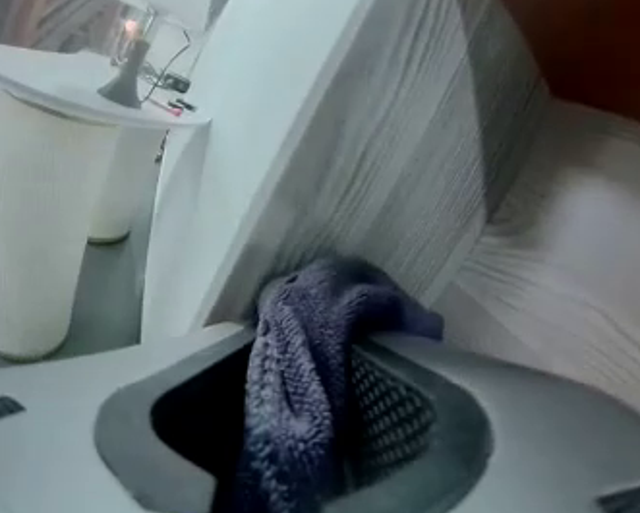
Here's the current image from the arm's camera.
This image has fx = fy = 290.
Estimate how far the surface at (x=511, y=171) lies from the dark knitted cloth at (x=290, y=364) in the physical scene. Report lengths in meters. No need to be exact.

Best guess: 0.15 m.

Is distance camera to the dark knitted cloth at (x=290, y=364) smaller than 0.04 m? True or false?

False

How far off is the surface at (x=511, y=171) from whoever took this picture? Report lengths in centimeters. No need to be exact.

Roughly 15 cm.

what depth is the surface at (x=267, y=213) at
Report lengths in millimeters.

Depth: 93 mm.

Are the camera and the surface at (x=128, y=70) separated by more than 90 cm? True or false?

False

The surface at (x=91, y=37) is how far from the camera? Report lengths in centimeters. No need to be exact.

I'd say 203 cm.

